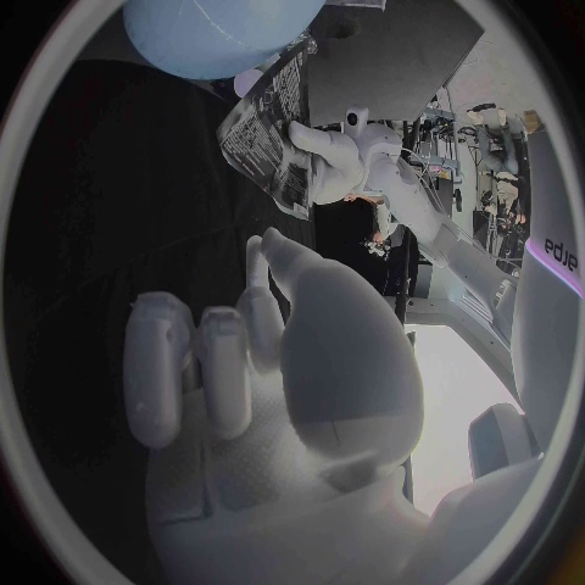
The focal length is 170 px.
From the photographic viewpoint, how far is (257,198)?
3.770 feet

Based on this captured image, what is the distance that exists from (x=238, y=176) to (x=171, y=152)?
476mm

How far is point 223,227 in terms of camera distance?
2.785ft

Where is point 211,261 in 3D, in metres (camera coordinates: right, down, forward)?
(-0.397, -0.124, 0.787)

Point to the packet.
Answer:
(273,140)

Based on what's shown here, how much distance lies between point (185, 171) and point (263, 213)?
2.409ft

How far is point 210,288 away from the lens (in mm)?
792

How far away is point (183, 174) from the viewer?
0.564 metres

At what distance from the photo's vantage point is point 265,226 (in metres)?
1.283

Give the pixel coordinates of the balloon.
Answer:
(213,32)

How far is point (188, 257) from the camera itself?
64.8 cm

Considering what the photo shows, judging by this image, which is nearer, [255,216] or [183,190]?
[183,190]

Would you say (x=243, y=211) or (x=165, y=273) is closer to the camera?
(x=165, y=273)

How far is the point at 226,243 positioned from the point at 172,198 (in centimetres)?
38.0

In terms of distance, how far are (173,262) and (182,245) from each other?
0.074 meters

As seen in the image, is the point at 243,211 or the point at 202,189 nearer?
the point at 202,189

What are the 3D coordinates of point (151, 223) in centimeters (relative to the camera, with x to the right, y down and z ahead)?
(-50.9, -20.3, 46.5)

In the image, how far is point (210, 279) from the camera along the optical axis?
2.589ft

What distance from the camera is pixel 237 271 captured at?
3.270 feet
